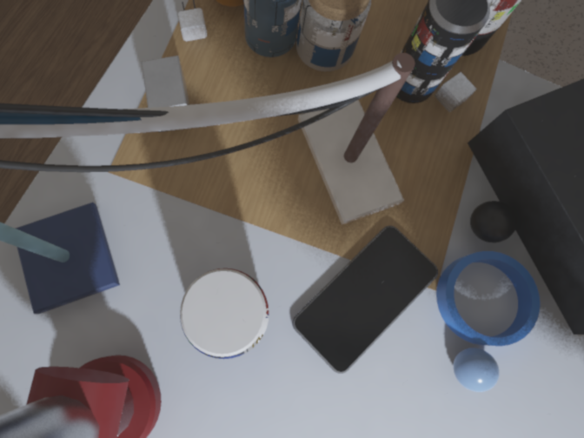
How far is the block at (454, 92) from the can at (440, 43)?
I get 9.9cm.
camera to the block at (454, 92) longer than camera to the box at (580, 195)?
yes
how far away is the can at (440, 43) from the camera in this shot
42.4cm, roughly.
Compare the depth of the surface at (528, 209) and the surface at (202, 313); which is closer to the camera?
I'd say the surface at (202, 313).
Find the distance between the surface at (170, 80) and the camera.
About 45.8cm from the camera.
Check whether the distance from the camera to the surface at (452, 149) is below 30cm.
no
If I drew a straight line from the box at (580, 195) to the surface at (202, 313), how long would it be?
I get 35.0cm.
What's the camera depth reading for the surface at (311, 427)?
The depth is 44.5cm.
